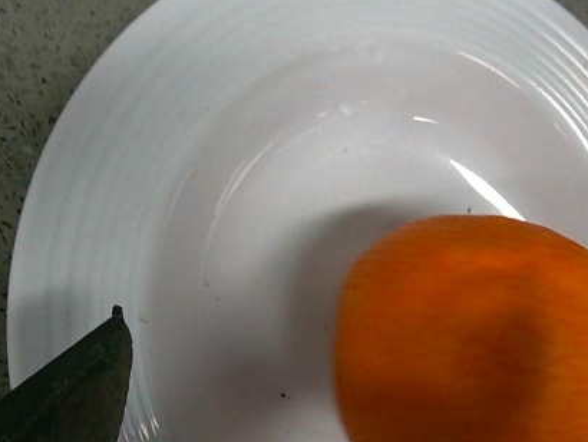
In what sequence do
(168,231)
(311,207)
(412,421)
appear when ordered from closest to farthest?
(412,421) < (168,231) < (311,207)

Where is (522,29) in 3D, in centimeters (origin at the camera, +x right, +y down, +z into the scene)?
(7.3, -6.1, 18.1)

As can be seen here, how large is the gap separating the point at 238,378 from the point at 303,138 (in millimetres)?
72

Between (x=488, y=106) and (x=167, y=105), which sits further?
(x=488, y=106)

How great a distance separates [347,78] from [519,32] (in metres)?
0.059

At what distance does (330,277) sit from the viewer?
0.174 meters

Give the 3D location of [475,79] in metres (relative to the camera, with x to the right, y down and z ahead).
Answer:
(0.059, -0.046, 0.184)

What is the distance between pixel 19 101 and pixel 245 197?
0.068 meters

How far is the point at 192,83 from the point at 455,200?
0.095 m

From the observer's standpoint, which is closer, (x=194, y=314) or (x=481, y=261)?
(x=481, y=261)

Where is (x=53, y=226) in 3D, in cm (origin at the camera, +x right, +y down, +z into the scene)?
(-5.4, 0.1, 13.1)

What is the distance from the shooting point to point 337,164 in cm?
18.2

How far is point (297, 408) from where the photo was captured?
0.534 ft

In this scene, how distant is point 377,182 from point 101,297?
9.4cm

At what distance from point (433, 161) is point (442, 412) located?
9.6 cm

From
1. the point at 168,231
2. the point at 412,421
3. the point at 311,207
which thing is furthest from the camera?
the point at 311,207

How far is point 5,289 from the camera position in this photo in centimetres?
15.0

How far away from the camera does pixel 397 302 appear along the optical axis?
0.129 metres

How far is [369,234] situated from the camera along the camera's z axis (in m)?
0.181

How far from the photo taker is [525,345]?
0.120 metres

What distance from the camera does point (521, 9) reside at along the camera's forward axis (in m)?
0.180

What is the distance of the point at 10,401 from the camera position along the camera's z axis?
77 mm

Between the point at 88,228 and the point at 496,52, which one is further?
the point at 496,52
